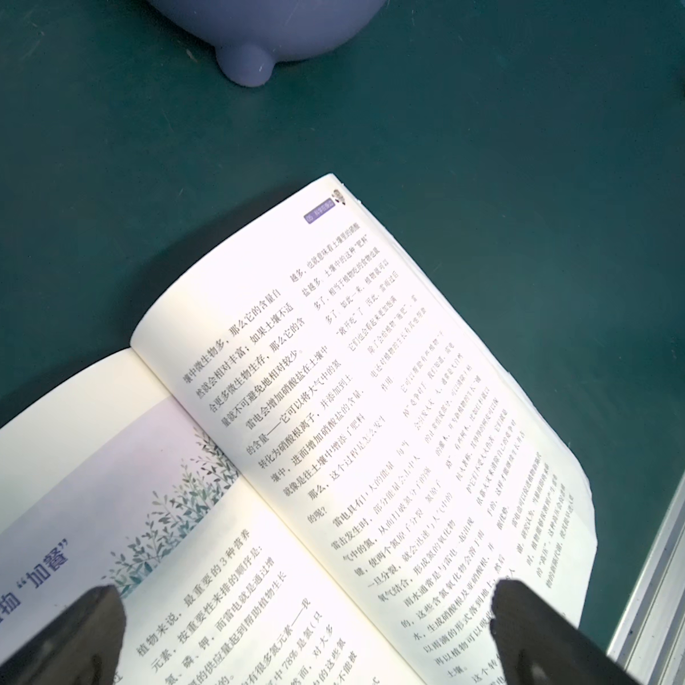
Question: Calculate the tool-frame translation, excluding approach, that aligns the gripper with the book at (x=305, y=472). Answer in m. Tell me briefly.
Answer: Go 0.002 metres left and 0.032 metres down.

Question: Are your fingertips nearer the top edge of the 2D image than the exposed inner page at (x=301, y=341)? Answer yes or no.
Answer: No.

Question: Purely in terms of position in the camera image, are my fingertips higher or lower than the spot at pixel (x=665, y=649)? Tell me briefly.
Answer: The fingertips are higher in the camera image.

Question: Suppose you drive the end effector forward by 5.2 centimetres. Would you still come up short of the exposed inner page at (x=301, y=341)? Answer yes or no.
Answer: Yes

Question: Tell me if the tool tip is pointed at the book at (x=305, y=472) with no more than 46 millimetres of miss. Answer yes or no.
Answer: Yes

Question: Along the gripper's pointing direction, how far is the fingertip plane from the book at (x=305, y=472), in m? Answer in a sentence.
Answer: The along-axis distance from the fingertips to the book at (x=305, y=472) works out to 0.067 metres.

